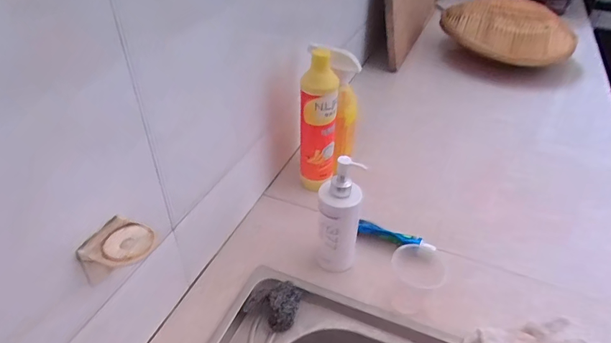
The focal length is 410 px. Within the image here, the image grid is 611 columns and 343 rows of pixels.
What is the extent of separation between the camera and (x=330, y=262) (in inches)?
22.92

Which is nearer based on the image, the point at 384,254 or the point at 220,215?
the point at 384,254

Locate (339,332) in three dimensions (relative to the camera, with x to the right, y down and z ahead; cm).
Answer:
(4.4, 21.0, 53.9)

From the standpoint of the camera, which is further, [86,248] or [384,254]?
[384,254]

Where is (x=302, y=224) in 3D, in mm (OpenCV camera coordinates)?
(-5, 86, 669)

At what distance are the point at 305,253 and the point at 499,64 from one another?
0.904 metres

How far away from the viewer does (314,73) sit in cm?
59.0

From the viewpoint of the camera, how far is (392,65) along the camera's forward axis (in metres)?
1.097

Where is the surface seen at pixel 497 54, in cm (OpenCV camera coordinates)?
(50.7, -30.8, 109.4)

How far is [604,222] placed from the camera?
0.682 meters

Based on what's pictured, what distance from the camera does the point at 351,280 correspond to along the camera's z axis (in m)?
0.583

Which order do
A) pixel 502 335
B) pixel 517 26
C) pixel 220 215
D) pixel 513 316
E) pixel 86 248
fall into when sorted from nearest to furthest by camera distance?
pixel 86 248
pixel 502 335
pixel 513 316
pixel 220 215
pixel 517 26

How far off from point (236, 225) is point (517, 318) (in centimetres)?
43.9

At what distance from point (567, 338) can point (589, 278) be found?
0.179 meters

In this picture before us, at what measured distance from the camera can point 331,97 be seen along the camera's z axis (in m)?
0.629

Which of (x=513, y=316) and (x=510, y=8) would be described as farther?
(x=510, y=8)

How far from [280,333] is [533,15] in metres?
1.082

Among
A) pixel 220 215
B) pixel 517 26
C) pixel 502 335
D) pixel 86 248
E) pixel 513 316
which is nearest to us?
pixel 86 248

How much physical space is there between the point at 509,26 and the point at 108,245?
3.522 ft

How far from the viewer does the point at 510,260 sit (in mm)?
628

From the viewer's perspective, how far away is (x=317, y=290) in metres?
0.565

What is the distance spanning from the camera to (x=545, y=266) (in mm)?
620

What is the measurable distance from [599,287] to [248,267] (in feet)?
1.659
